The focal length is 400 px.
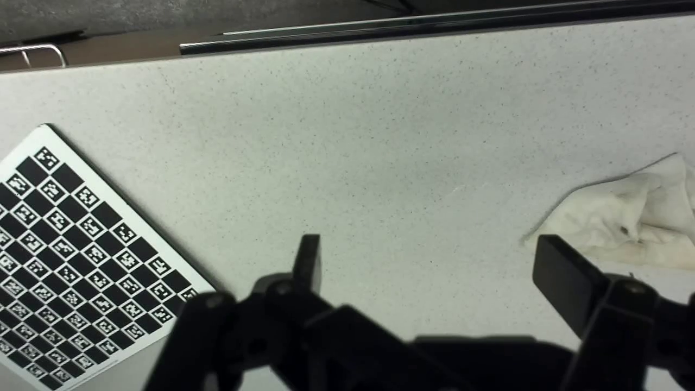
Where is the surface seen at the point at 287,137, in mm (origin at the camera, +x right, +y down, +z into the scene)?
(-70, -68, 454)

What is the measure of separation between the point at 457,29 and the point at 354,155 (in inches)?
6.68

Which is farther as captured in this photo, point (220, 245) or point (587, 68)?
point (220, 245)

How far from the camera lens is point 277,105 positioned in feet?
1.434

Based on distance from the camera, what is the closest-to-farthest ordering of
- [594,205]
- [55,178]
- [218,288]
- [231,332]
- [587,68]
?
[231,332], [587,68], [594,205], [55,178], [218,288]

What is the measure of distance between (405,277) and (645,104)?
334mm

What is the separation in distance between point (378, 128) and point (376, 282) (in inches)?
8.73

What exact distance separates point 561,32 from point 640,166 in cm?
18.4

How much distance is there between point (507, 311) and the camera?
0.563m

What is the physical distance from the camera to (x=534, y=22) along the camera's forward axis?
15.96 inches

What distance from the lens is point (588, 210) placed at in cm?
44.3

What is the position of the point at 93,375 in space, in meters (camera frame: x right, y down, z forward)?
(-0.427, 0.299, 0.666)

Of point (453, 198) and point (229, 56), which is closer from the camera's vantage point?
point (229, 56)

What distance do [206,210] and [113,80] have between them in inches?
7.07

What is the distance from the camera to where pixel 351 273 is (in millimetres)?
544

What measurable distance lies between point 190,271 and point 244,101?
9.91 inches

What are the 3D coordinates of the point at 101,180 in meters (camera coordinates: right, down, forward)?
(-0.303, -0.020, 0.488)

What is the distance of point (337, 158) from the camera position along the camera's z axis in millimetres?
462

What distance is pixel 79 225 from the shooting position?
517mm

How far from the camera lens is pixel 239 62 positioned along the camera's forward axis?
419 millimetres

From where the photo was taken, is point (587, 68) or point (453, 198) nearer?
point (587, 68)

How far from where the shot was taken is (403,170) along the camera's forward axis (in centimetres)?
46.4

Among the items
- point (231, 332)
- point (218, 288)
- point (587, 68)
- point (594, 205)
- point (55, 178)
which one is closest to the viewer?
point (231, 332)
